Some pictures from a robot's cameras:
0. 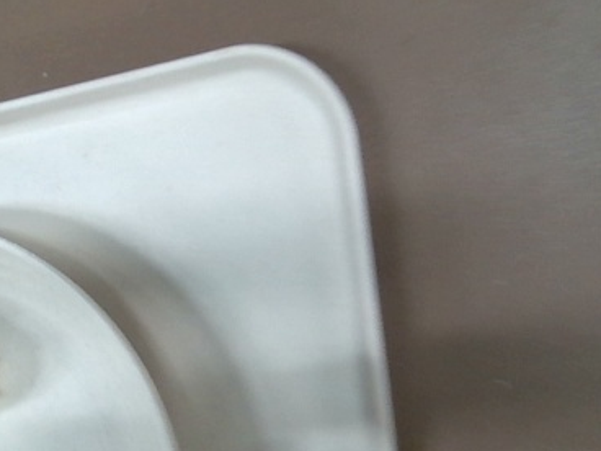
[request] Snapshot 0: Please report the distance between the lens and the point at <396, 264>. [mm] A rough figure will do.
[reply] The camera is 211mm from the point at <396, 264>.
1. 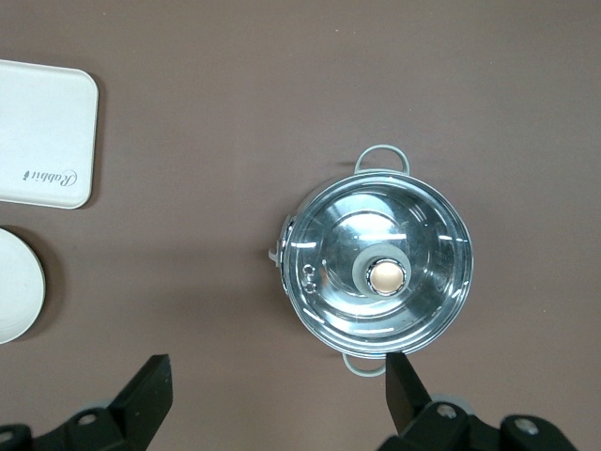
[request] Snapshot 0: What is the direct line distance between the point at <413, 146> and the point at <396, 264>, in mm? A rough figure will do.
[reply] I get 38mm.
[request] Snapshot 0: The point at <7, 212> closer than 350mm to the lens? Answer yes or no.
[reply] yes
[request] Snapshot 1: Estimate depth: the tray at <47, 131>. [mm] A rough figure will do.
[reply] Its depth is about 581mm.
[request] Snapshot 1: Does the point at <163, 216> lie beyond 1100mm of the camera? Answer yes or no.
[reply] no
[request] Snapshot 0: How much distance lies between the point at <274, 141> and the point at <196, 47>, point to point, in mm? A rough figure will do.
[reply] I'd say 43mm.
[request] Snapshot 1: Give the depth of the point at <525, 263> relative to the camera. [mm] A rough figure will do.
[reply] 599mm or so.
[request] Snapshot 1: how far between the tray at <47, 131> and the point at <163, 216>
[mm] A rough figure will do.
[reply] Estimated: 228mm.
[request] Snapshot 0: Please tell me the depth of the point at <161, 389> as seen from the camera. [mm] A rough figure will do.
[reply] Maybe 226mm.
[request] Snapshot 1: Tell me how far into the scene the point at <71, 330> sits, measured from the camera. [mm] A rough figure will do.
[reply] Its depth is about 613mm.
